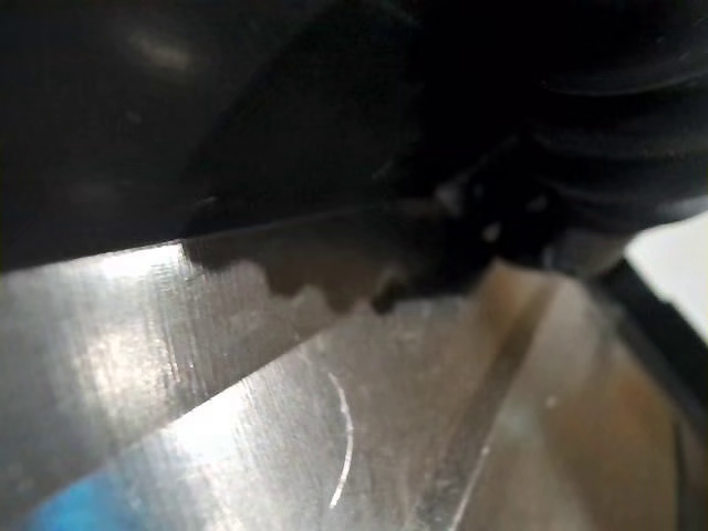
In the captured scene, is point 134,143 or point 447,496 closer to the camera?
point 134,143

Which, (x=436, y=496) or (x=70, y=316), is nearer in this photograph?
(x=70, y=316)

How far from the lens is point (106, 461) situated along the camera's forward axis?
41 mm

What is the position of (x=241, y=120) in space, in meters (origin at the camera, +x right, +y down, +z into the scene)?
(-0.019, -0.024, 0.051)

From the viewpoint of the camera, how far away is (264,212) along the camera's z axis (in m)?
0.070

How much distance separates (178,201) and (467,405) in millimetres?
86

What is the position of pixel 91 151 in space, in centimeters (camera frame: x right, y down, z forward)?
(-3.6, -1.7, 4.5)

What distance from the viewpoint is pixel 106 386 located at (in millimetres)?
44

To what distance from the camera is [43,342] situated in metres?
0.043

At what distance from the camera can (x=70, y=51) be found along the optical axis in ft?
0.125

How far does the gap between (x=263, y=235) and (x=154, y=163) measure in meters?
0.025

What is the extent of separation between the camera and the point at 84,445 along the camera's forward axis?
4.0 cm

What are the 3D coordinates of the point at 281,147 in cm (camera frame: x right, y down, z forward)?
(-1.5, -2.3, 5.9)

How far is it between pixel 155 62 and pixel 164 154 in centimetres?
1.3

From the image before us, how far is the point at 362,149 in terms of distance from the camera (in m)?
0.071

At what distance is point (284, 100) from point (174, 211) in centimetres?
2.6

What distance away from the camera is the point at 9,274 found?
48 mm

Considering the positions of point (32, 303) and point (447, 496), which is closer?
point (32, 303)

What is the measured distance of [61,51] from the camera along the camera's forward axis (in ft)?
0.128

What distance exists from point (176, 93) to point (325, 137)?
0.085ft

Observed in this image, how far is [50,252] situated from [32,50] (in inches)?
1.01
